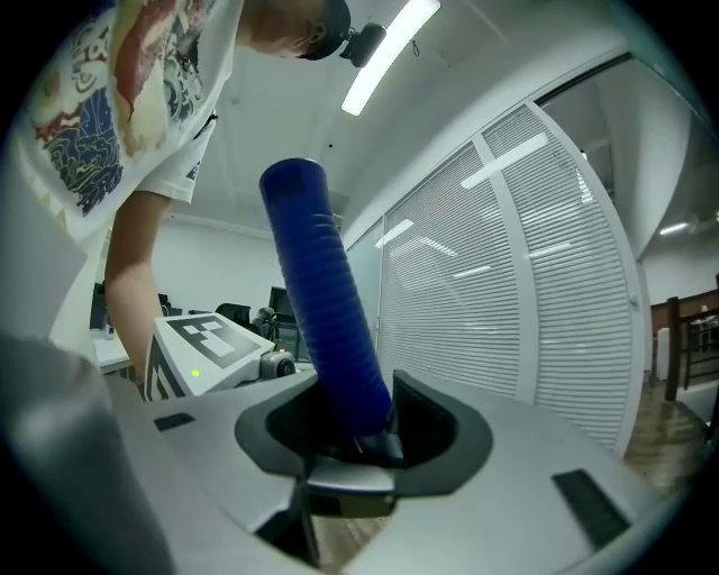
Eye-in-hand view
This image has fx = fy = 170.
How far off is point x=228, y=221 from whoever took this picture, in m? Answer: The camera depth at point x=228, y=221 is 3.1 metres.
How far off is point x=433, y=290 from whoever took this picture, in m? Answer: The camera depth at point x=433, y=290 is 1.2 metres.
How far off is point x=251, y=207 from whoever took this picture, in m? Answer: The camera depth at point x=251, y=207 is 3.3 metres.
